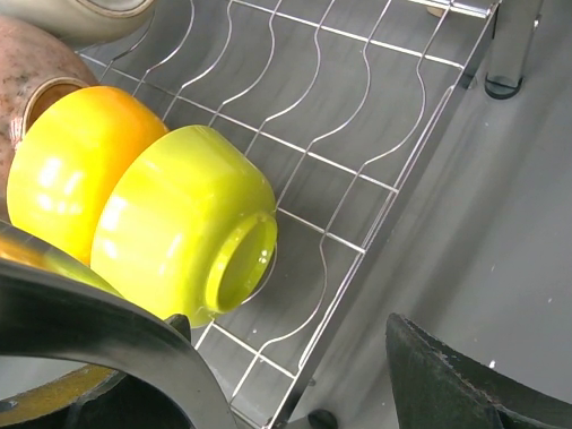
The yellow-green bowl seen at [184, 240], when compared with the pinkish-brown bowl seen at [3, 68] in the photo, sits on the right.
The horizontal direction the cream-white bowl seen at [85, 17] must move in the image to reach the yellow-green bowl seen at [184, 240] is right.
Sliding the yellow-green bowl seen at [184, 240] over to the cream-white bowl seen at [85, 17] would move it in the image in this vertical direction: up.
Along the image's vertical axis, the yellow-green bowl seen at [184, 240] is displaced from the pinkish-brown bowl seen at [3, 68] in this direction: down.
